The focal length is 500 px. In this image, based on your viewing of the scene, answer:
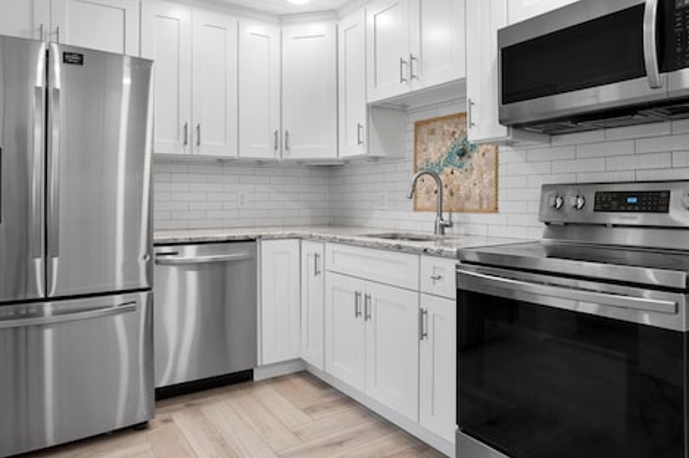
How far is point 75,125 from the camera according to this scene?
85.6 inches

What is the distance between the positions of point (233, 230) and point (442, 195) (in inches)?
53.0

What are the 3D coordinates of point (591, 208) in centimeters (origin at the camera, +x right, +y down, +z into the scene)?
(102, -9, 213)

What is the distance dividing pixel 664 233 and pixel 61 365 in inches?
99.6

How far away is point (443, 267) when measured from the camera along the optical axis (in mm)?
2114

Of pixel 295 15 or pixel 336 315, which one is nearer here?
pixel 336 315

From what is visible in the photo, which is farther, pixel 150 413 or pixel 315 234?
pixel 315 234

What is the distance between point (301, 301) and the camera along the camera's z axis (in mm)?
3132

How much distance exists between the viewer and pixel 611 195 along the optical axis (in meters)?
2.07

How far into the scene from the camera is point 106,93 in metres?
2.24

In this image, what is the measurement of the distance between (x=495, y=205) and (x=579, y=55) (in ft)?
3.09

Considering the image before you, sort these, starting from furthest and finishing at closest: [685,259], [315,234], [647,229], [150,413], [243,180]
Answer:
1. [243,180]
2. [315,234]
3. [150,413]
4. [647,229]
5. [685,259]

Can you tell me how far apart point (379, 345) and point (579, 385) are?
1074 mm

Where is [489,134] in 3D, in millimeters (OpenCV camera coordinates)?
(655, -430, 2298)

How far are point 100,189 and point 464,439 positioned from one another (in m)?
1.88

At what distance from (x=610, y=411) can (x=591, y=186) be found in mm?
982

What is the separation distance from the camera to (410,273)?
229 centimetres

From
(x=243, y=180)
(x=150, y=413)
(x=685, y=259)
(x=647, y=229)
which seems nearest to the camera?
(x=685, y=259)

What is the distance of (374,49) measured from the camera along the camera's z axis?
3.02 metres

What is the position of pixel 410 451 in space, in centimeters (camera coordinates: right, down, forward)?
(29, 99, 231)

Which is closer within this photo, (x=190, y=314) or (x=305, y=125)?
(x=190, y=314)

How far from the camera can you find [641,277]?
1.42 metres

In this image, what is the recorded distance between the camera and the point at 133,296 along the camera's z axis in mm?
2393
